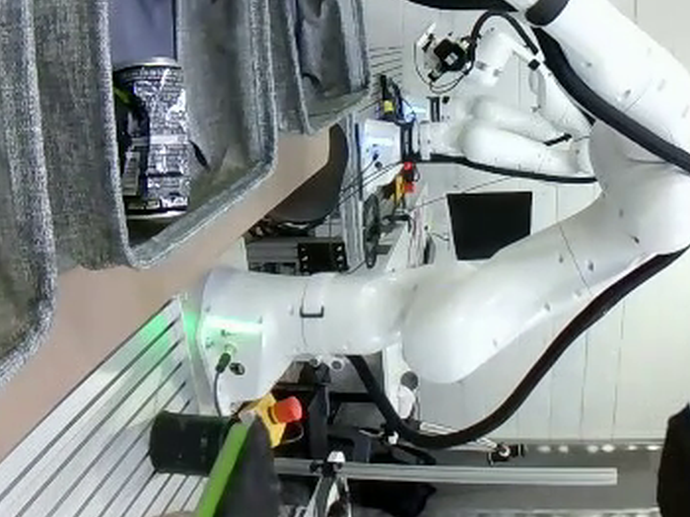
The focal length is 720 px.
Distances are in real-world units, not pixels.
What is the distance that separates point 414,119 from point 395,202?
13.21 inches

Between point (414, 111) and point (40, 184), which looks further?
point (414, 111)

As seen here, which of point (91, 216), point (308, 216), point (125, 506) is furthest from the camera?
point (308, 216)

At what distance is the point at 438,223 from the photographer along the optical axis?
2.80m

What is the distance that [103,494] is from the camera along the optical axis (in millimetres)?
738

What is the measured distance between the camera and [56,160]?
1.241ft

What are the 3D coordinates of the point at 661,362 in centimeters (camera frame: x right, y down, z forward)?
(175.9, 59.0, 370.5)

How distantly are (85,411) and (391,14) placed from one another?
3145 mm

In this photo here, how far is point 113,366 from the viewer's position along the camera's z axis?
77.1 cm

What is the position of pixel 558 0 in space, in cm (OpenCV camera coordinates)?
(16.7, -20.5, 52.6)

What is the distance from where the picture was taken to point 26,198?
0.30 metres

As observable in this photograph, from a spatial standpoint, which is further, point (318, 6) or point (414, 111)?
point (414, 111)

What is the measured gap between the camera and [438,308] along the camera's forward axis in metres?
0.87

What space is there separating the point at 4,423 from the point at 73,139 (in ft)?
0.57

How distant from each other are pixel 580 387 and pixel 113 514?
11.504ft

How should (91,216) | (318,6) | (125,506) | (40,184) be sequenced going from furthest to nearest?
1. (318,6)
2. (125,506)
3. (91,216)
4. (40,184)

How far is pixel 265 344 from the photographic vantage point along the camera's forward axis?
38.08 inches

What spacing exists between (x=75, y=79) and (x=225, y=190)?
0.23m

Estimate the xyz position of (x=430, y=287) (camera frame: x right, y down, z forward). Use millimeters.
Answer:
(110, 37, 920)

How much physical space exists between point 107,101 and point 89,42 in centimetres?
3.3

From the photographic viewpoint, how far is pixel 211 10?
604 millimetres

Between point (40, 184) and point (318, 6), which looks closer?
point (40, 184)

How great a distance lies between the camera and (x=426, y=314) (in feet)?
2.88
